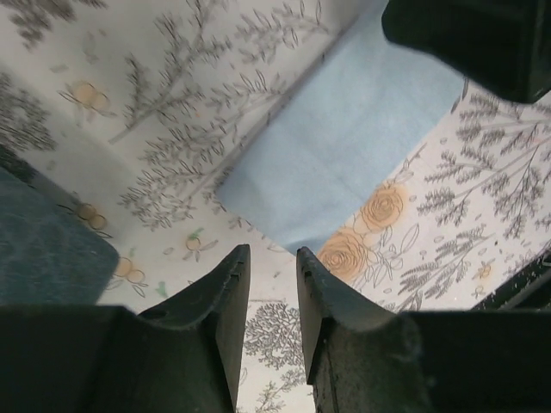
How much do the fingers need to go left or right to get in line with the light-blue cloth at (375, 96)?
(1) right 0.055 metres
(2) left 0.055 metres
(1)

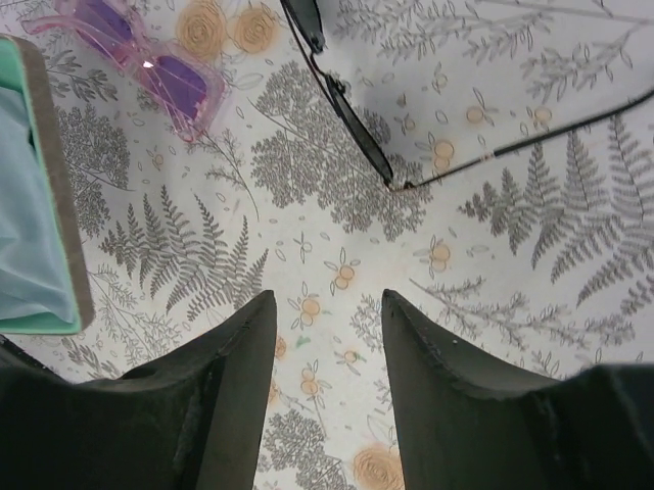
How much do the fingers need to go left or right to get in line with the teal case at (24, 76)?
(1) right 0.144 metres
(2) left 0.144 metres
(2)

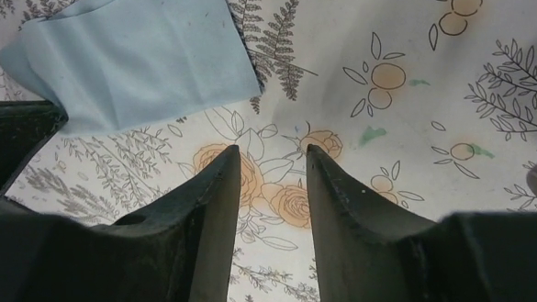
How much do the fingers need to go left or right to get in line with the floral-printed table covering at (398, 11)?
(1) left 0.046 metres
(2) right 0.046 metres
(2)

